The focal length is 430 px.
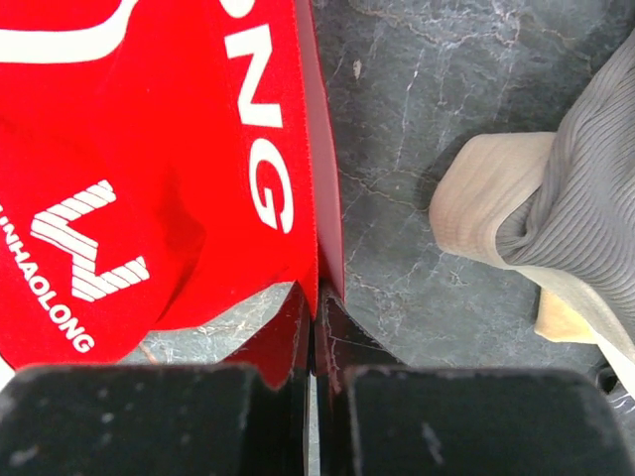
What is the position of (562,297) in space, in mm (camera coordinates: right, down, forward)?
(80, 19, 139)

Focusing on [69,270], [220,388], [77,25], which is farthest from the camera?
[69,270]

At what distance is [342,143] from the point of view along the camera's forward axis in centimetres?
15.6

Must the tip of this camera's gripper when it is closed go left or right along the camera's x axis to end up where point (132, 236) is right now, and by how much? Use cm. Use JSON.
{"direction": "left", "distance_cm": 6.9}

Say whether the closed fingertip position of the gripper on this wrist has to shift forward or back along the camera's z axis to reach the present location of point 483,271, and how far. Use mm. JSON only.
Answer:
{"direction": "forward", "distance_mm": 24}

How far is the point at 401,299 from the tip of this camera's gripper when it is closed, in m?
0.045

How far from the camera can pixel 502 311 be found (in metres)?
0.179

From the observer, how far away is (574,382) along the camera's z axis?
33mm

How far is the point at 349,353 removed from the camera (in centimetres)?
8.2

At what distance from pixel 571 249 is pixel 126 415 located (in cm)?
11.1

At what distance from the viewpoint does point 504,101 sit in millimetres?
153

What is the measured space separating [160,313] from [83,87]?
8.7cm

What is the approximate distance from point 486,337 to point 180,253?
132 mm

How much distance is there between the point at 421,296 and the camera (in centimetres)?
17.6

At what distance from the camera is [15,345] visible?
172 millimetres

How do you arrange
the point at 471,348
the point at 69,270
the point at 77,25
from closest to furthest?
the point at 77,25, the point at 69,270, the point at 471,348

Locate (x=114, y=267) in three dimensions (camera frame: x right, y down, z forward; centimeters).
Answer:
(-7.8, 1.1, 16.4)

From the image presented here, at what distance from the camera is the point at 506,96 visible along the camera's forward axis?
0.153 m

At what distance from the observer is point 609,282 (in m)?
0.110

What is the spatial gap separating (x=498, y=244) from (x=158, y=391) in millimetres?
102

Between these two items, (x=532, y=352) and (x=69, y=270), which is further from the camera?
(x=532, y=352)

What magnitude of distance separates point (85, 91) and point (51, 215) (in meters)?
0.047

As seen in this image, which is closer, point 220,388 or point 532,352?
point 220,388

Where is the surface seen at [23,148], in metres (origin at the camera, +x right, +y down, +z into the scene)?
(-0.105, -0.032, 0.153)

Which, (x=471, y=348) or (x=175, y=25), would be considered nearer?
(x=175, y=25)

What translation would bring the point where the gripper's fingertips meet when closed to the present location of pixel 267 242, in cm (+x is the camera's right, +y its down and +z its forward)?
(-1.8, -1.6, 1.4)

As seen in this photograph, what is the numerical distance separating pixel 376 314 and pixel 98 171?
121 millimetres
